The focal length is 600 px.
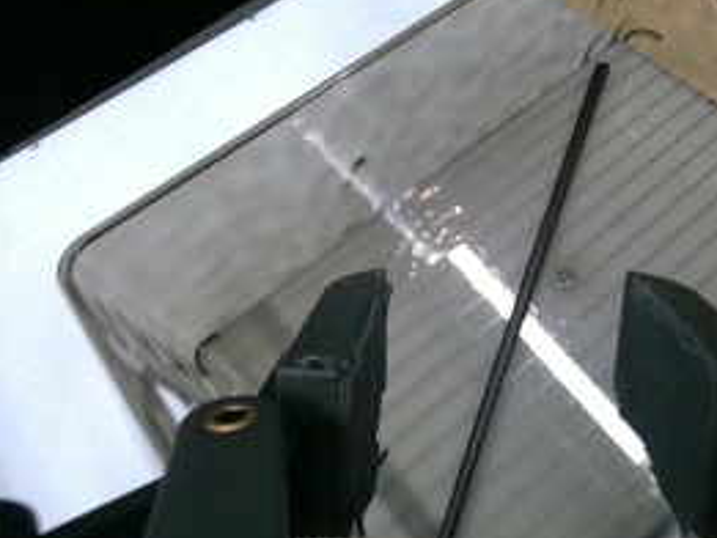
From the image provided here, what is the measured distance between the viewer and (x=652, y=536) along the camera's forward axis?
0.175 meters

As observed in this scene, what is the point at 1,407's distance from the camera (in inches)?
9.81

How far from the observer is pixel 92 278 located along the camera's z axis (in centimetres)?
18.3

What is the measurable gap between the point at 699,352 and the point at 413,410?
14.8 centimetres

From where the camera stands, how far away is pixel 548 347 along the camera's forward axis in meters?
0.210

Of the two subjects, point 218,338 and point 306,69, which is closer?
point 218,338

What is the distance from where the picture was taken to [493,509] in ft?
0.625

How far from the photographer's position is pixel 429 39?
0.204 metres

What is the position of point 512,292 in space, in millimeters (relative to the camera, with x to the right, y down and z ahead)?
(59, 9, 222)

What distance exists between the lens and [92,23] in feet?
1.174

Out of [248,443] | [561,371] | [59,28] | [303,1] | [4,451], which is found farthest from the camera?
[59,28]

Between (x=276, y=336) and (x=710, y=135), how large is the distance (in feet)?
0.650

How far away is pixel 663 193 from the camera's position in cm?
22.8

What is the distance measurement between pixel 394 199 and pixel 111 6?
0.221m

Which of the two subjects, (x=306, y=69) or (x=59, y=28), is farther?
(x=59, y=28)

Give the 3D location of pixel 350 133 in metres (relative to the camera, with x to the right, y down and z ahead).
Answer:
(-0.002, -0.048, 0.212)

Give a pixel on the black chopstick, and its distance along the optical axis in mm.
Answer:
[523,308], 217 mm

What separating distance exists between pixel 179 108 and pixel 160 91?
1.7 cm
